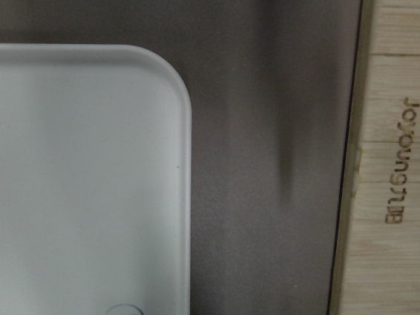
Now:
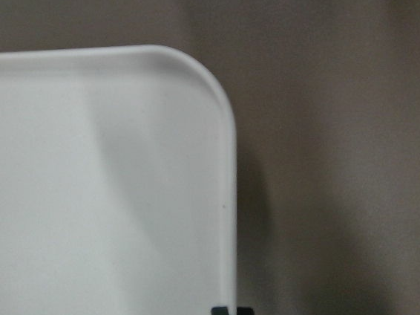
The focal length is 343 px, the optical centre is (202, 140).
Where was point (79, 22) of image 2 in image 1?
out of view
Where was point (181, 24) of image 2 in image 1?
out of view
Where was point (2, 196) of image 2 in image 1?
out of view
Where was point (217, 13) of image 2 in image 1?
out of view
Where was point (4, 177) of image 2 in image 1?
out of view
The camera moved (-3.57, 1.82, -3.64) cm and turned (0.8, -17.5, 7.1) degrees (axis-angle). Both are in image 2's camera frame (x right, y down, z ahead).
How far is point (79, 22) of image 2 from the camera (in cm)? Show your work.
In image 1: out of view, so can't triangulate
Depth ≈ 26.1 cm
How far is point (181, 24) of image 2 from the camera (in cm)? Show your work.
In image 1: out of view, so can't triangulate
Depth ≈ 24.2 cm
